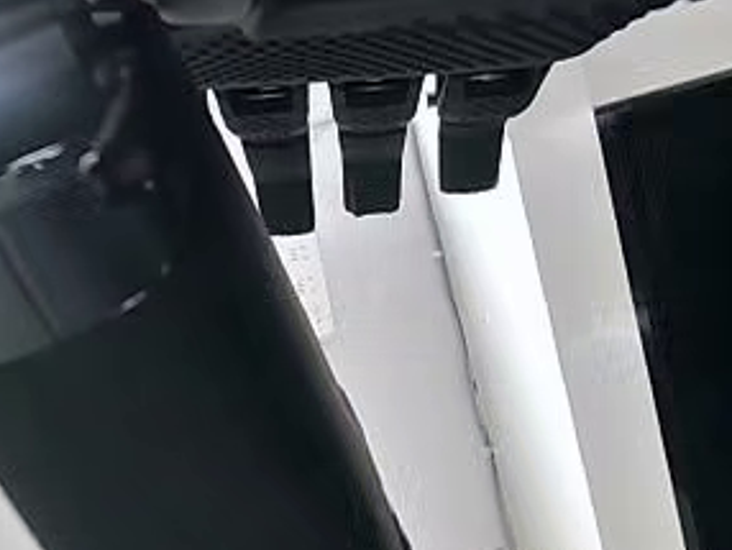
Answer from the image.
### How far into the scene is the point at column 177, row 308, counting from the camera? Answer in centimetres.
6.2cm

### does the camera sit more than 30cm from the point at column 589, row 351
Yes

### Tell me the distance between the camera and the point at column 19, row 495. Answer in centimetres.
6.6cm

### Please estimate how far the point at column 623, row 361 lies from the point at column 589, row 351. Answer in centimetres.
1.6cm

### does the point at column 295, row 223 sit further than 10cm away from the lens
Yes

### Which is farther from the spot the photo was taken from, the point at column 623, row 361 or the point at column 175, row 203?
The point at column 623, row 361

### Estimate the distance from the camera to the point at column 60, row 477. Answer in centimetres.
6.4cm

